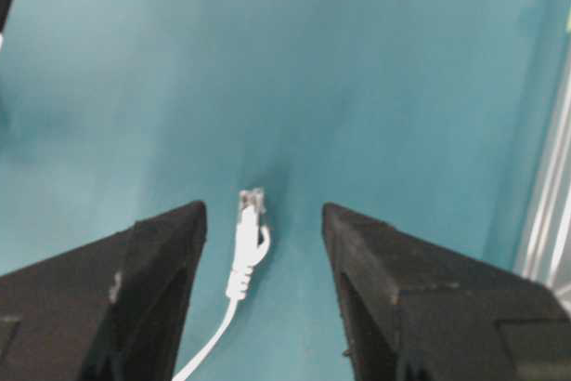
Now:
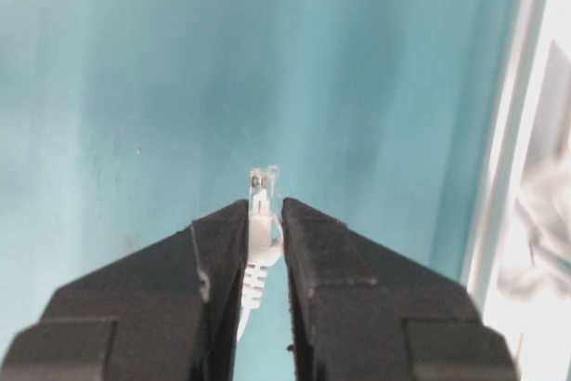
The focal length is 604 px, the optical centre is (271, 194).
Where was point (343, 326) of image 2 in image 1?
on the gripper
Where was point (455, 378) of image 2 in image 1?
on the gripper
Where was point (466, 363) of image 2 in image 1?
on the gripper
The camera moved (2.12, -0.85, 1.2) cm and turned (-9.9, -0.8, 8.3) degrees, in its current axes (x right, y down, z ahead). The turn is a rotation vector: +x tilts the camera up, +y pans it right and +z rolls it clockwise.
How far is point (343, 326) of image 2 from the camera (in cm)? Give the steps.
Same point in image 1: it moves with the camera, so can't triangulate
Depth by eye ≈ 7.8 cm
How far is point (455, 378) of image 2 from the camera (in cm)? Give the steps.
Same point in image 1: it moves with the camera, so can't triangulate
Depth by eye ≈ 6.9 cm
